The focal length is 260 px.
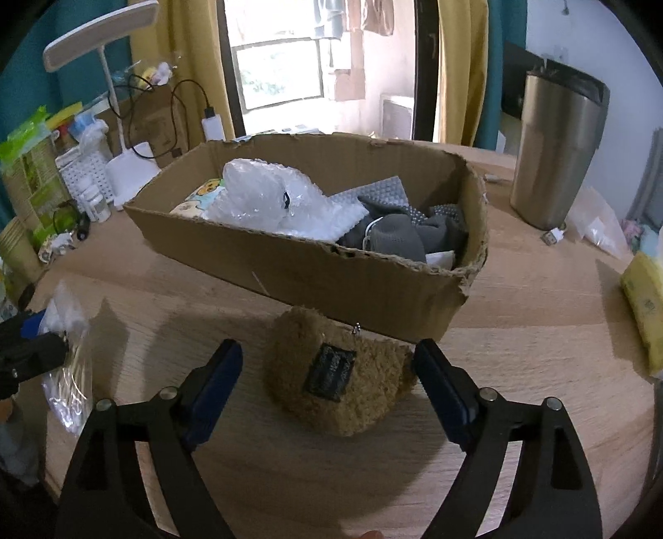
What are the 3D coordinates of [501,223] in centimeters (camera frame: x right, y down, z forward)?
(17.2, -4.8, 20.8)

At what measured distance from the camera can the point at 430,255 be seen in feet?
0.401

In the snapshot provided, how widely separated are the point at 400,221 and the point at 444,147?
0.310 metres

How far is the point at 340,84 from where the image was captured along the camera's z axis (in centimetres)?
186.6

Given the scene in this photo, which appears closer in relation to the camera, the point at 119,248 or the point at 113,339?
the point at 113,339

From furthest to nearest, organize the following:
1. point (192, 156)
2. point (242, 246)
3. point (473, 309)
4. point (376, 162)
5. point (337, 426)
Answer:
point (192, 156)
point (376, 162)
point (473, 309)
point (242, 246)
point (337, 426)

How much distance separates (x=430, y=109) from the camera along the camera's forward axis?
930mm

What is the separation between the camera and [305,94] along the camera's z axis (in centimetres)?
188.8

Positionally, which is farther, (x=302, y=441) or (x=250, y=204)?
(x=250, y=204)

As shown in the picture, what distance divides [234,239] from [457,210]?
0.136 m

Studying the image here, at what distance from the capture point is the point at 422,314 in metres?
0.111

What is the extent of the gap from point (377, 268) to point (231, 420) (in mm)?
110

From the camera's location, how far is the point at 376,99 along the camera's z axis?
6.584 ft

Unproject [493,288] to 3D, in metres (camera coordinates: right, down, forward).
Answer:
(0.121, 0.012, 0.158)

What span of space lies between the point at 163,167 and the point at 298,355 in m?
0.459

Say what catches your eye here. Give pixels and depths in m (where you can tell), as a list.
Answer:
- cartoon-print packet (199, 195): 0.222 m
- steel tumbler (555, 154)
- brown fuzzy pouch (336, 373): 0.102 m
- yellow tissue pack (647, 307)

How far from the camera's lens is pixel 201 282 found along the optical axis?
188 millimetres

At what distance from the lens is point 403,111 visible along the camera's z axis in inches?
73.95
